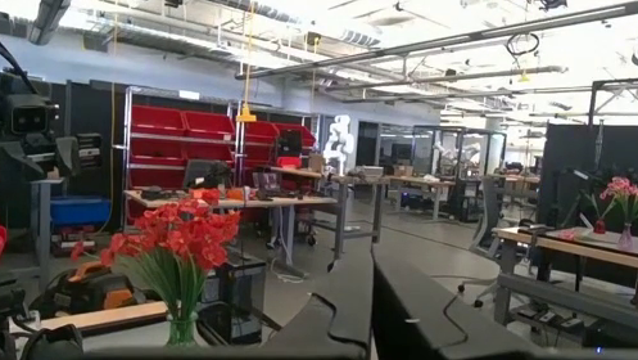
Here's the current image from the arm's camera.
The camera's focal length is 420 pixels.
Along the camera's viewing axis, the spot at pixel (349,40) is 4.97 m out.
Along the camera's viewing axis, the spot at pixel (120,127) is 4.03 m out.
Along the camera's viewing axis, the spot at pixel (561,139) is 3.48 m out.
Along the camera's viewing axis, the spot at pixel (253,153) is 4.76 m out.
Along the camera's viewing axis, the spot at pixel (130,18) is 4.50 m out.
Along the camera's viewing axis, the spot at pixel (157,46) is 4.98 m out.
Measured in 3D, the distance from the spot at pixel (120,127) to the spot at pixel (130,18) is 1.32 m.
